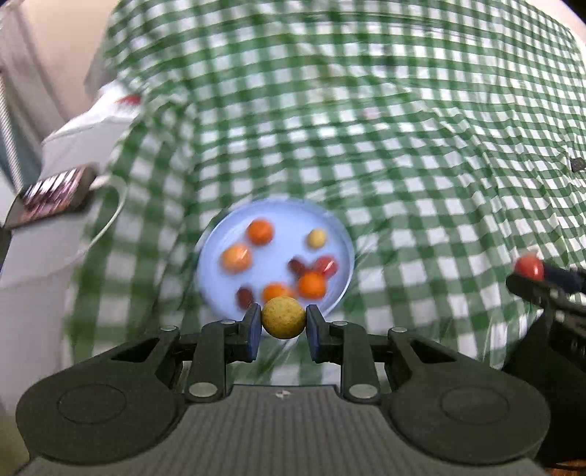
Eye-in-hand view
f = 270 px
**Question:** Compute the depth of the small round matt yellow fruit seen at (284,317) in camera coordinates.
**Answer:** ~13.0 centimeters

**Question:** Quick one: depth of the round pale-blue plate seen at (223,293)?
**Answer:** ~34.0 centimeters

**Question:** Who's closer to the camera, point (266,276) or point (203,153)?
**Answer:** point (266,276)

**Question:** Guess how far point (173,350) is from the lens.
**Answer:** ~8.1 centimeters

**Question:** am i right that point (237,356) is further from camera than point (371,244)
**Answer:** no

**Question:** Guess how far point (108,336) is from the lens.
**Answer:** ~21.1 centimeters

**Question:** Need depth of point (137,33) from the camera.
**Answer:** ~40.3 centimeters

